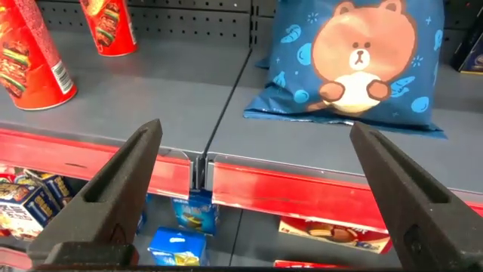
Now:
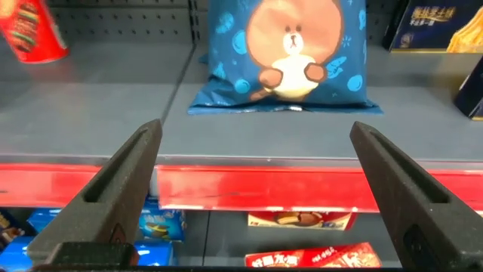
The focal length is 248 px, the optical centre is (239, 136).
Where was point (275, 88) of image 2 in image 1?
[334, 102]
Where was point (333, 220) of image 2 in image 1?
[369, 241]
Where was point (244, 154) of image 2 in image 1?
[296, 163]
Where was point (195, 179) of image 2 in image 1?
[247, 180]
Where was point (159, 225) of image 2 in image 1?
[195, 217]
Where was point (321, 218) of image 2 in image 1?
[356, 237]
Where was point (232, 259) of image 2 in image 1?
[259, 262]
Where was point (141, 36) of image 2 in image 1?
[201, 37]
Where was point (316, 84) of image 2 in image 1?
[378, 101]
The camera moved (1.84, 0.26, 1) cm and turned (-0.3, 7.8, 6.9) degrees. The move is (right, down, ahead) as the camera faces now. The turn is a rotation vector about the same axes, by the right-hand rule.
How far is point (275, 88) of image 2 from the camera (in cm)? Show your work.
Match in image 1: (334, 102)
Lens distortion: small
Corrected for the turn = (334, 102) rotated by (0.3, -7.8, -6.9) degrees = (293, 93)
Disparity in x = 293 − 275 = 18 px
Pixels from centre = 293 − 239 = 54 px
Depth = (focal length × move right − pixels from centre × move ahead) ÷ disparity = (248 × 1.84 − 54 × 1) ÷ 18 = (456.32 − 54) ÷ 18 = 402.32 ÷ 18 = 22.4 cm
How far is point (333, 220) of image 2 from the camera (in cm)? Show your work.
Match in image 1: (369, 241)
Lens distortion: small
Corrected for the turn = (369, 241) rotated by (0.3, -7.8, -6.9) degrees = (339, 220)
Disparity in x = 339 − 333 = 6 px, too small to triangulate
Depth by eye ≈ 54.7 cm
